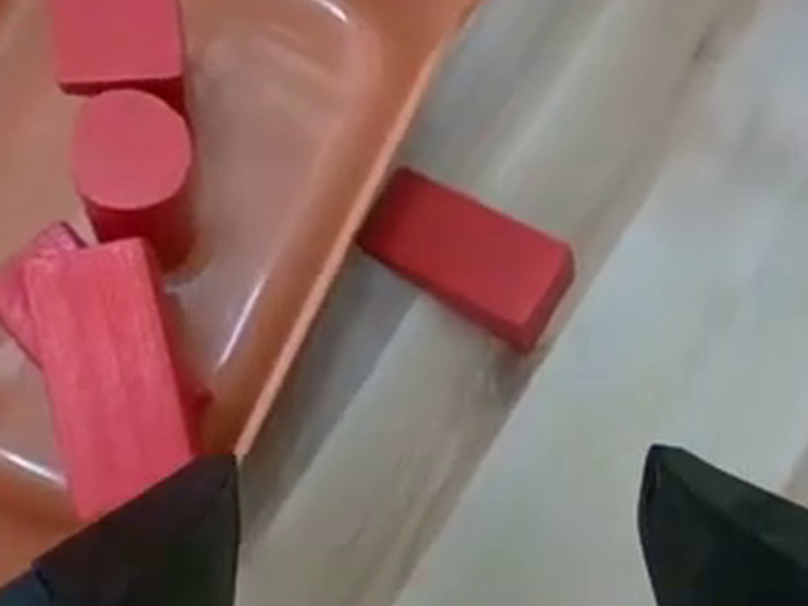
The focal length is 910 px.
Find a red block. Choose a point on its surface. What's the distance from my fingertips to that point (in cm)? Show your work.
Where the fingertips would meet: pixel (437, 500), depth ≈ 11.0 cm
Red block: pixel (464, 256), depth ≈ 27.1 cm
Forward = object depth − fingertip depth = 27.1 − 11.0 = 16.1 cm
Right of the fingertips ≈ 2.3 cm
Down from the fingertips ≈ -4.4 cm
Total distance = √(forward² + right² + down²) = √(16.1² + 2.3² + (-4.4)²) = 16.8 cm
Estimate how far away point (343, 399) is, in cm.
27.7
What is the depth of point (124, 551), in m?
0.078
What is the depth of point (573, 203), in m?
0.292
